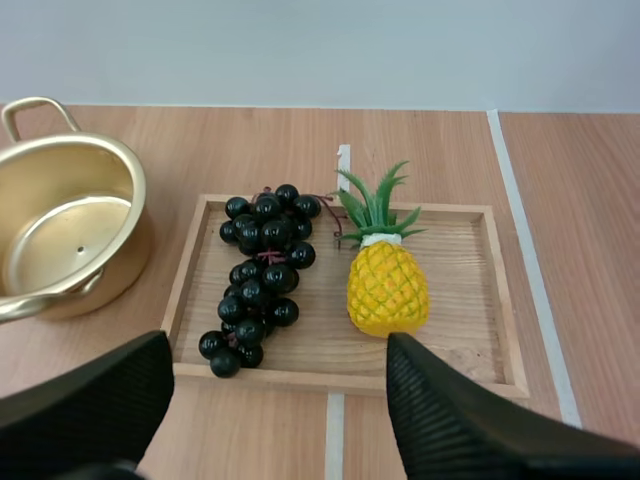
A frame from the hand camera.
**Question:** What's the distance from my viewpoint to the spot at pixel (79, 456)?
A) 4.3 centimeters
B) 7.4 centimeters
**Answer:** B)

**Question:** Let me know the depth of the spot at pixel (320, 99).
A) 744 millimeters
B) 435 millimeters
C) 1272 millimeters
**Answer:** B)

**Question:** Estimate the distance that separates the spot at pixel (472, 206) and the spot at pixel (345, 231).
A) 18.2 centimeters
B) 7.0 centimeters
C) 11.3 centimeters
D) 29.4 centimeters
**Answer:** C)

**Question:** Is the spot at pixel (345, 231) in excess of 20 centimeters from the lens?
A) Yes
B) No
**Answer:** A)

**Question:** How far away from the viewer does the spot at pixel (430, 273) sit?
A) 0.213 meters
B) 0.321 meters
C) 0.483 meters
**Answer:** B)

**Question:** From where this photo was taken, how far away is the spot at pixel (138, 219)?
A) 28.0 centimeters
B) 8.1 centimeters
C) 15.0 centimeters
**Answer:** A)

